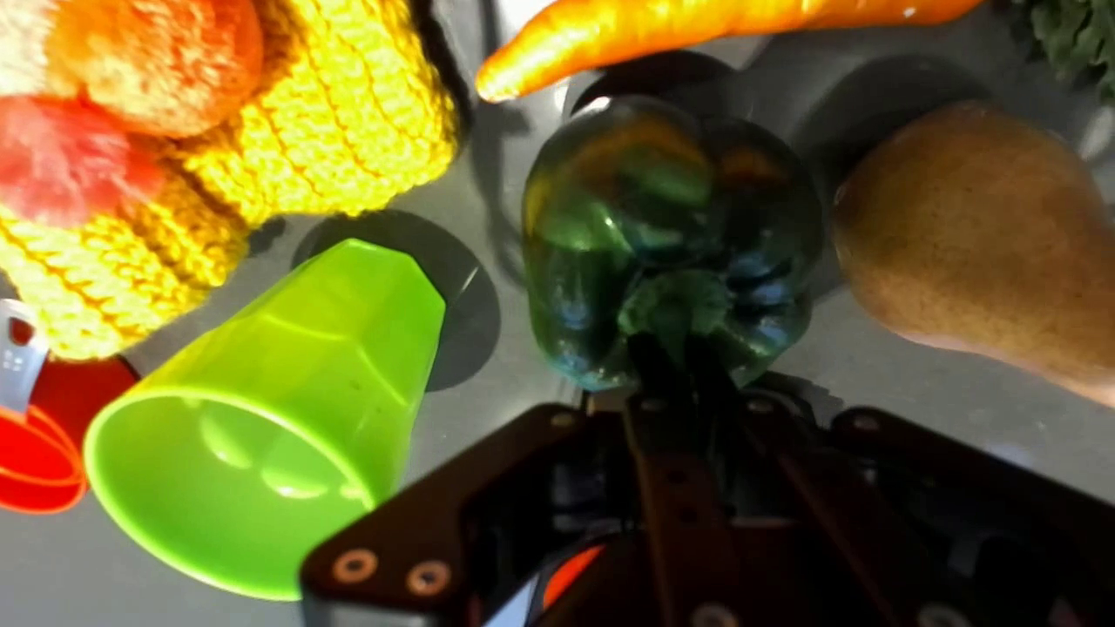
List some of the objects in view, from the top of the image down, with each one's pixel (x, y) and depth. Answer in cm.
1. yellow knitted hat: [349, 113]; 21.2 cm
2. brown pear: [972, 227]; 15.9 cm
3. red measuring cup: [47, 408]; 27.4 cm
4. green plastic cup: [287, 422]; 17.0 cm

